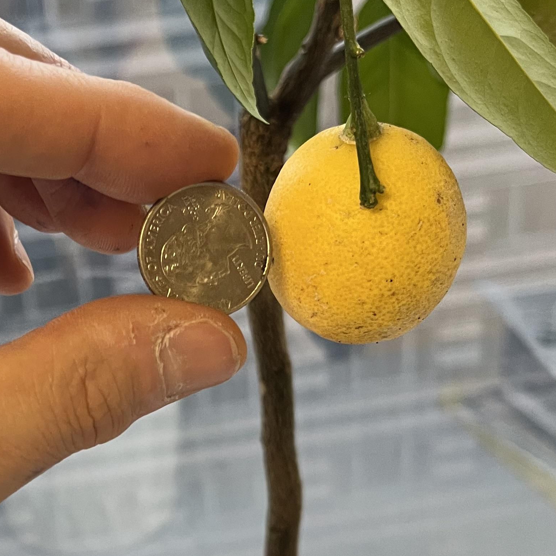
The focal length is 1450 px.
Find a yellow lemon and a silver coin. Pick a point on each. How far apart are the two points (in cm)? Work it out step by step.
Yellow lemon: at (365, 243), depth ≈ 24.6 cm
Silver coin: at (205, 246), depth ≈ 27.9 cm
Gap in the image plane ≈ 2.5 cm
Depth gap = 27.9 - 24.6 = 3.3 cm
Total distance = √(gap in the image plane² + depth gap²) = √(2.5² + 3.3²) = 4.1 cm
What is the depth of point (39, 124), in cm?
29.7
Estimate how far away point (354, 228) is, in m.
0.247
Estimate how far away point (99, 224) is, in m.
0.361
